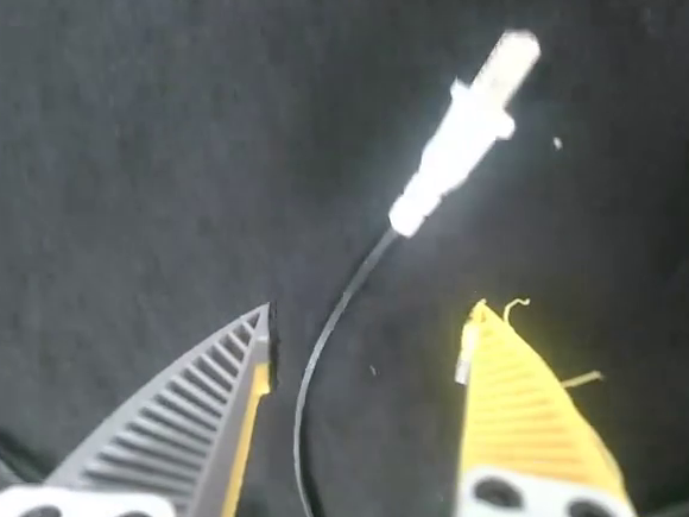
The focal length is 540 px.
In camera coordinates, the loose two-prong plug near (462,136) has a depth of 14 centimetres.
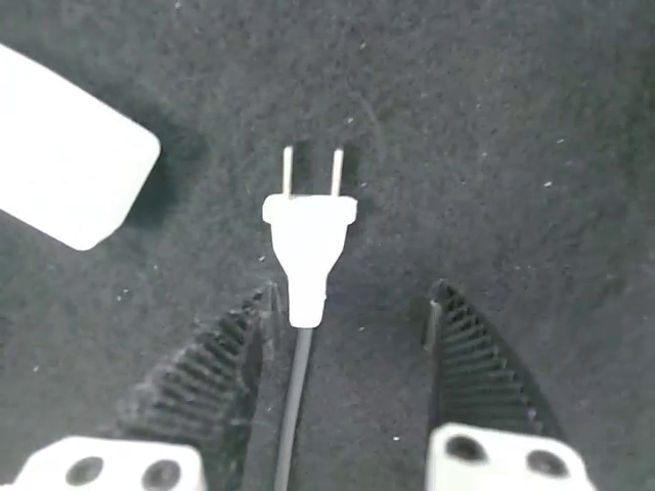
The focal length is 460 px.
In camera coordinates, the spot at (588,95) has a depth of 12 centimetres.
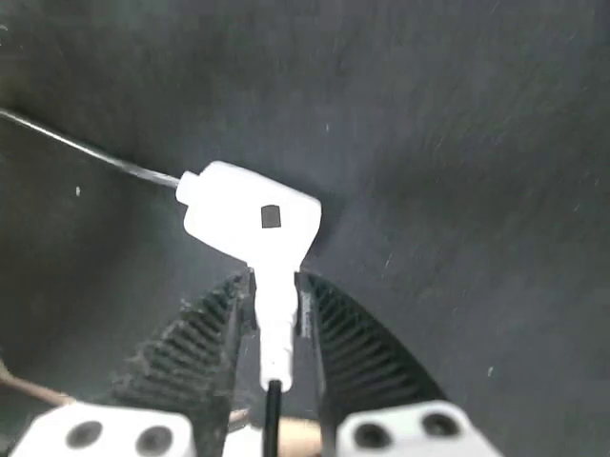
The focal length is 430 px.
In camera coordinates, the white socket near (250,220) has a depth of 17 centimetres.
